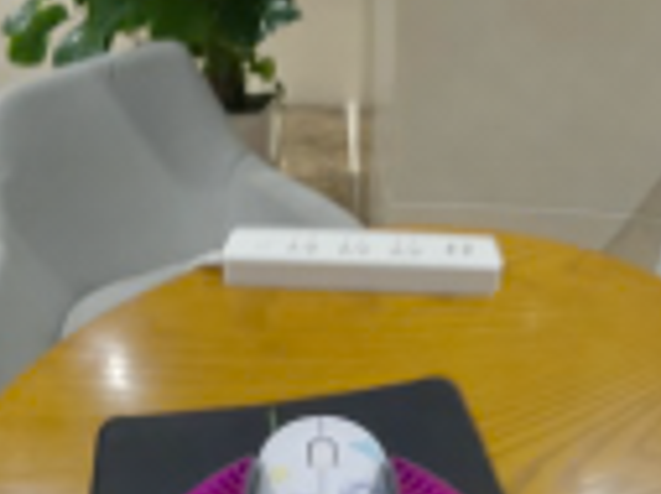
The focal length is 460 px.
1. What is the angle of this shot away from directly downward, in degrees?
56 deg
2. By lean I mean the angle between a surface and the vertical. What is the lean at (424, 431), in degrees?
89 deg
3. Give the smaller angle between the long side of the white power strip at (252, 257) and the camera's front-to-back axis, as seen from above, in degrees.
88 deg
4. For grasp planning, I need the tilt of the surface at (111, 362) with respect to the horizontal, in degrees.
0 deg
